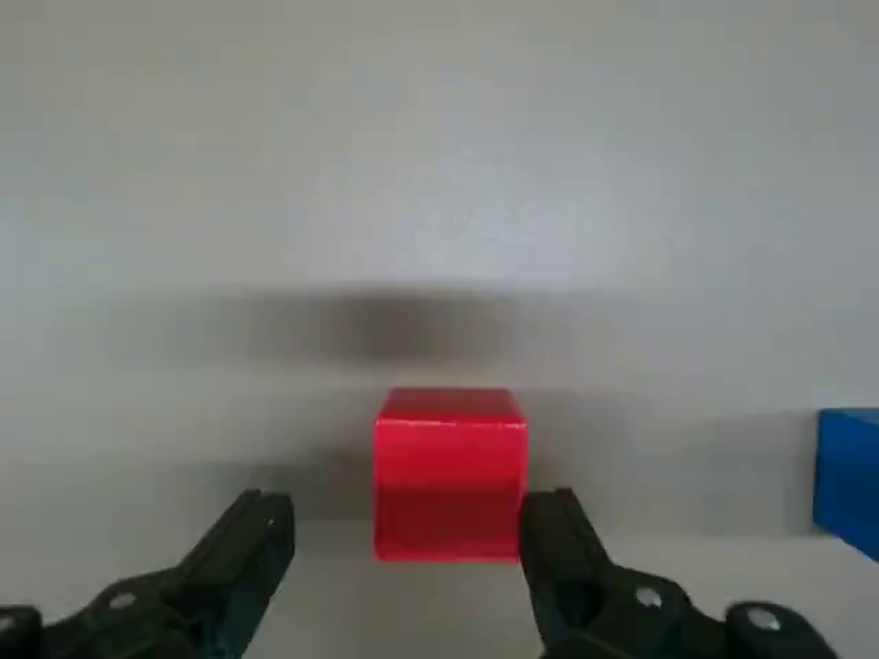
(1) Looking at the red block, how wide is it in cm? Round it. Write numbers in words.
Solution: Five centimetres.
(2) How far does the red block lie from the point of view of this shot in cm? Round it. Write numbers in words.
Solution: Seventeen centimetres.
